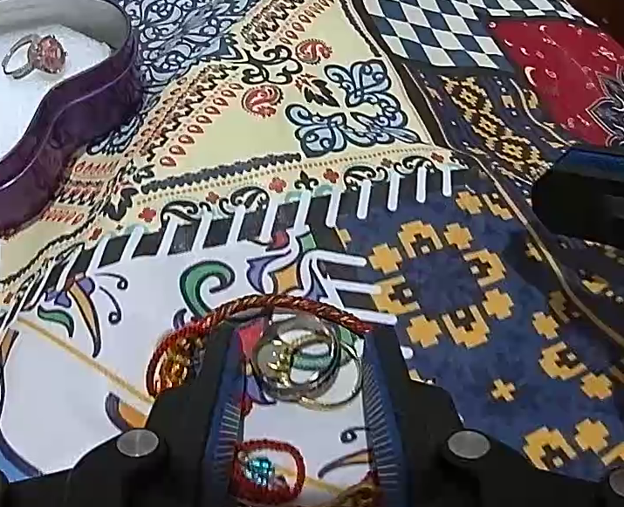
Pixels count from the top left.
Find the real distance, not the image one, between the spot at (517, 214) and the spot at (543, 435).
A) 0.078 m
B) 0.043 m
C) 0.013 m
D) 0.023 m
A)
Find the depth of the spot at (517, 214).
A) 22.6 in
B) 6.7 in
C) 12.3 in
B)
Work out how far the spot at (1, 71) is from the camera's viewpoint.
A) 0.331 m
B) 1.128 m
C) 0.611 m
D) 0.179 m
D)
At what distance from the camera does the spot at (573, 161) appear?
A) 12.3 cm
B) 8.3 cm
A)
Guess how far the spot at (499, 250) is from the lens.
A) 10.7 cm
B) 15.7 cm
B)
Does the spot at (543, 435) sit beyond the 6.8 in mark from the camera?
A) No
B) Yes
A)
